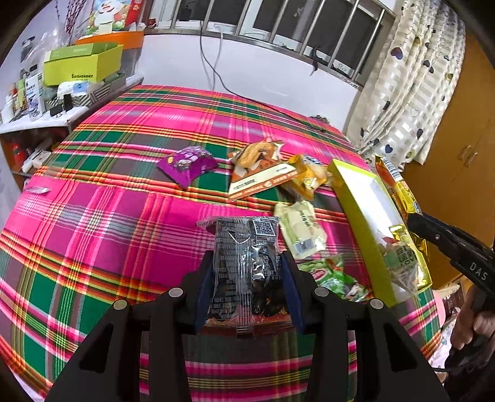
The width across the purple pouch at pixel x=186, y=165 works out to 6 cm.
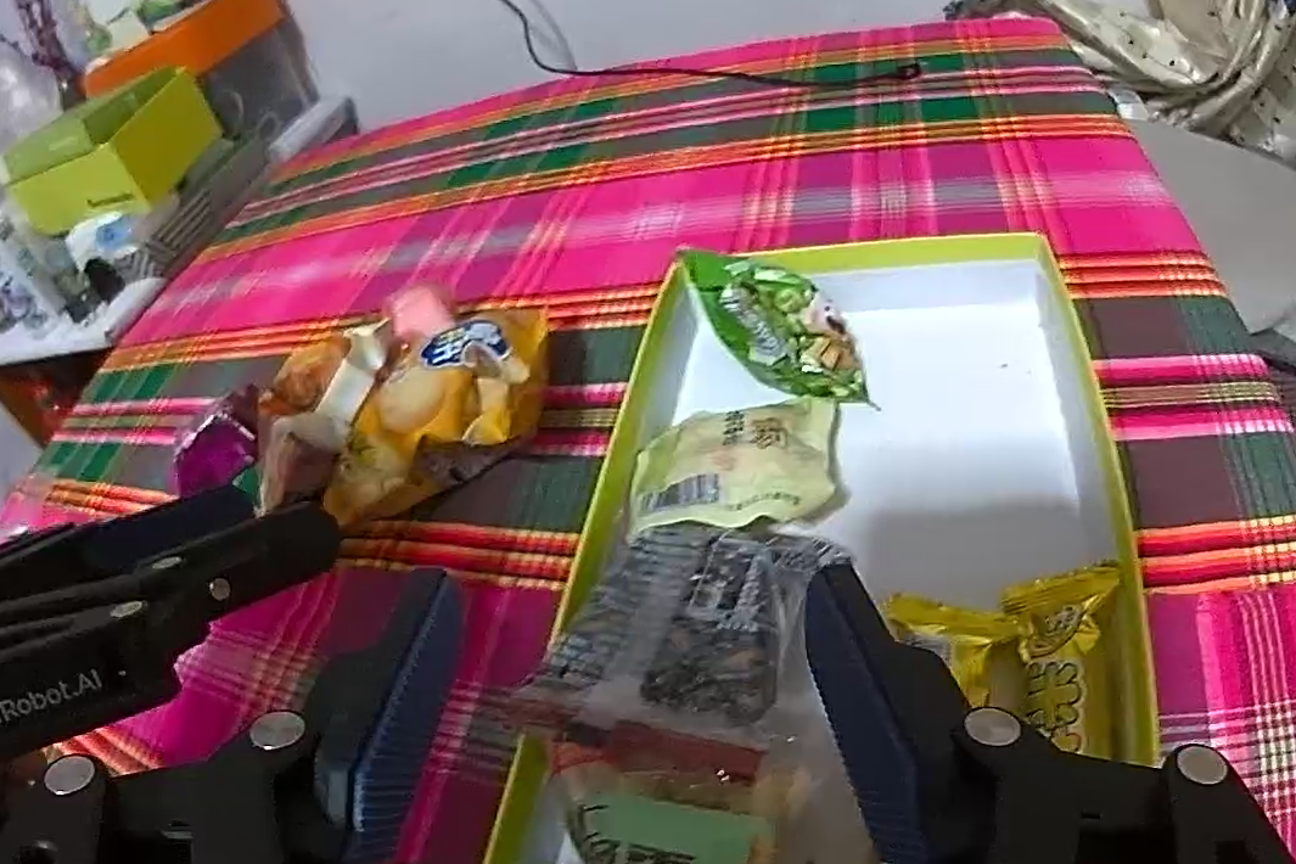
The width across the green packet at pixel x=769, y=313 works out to 4 cm.
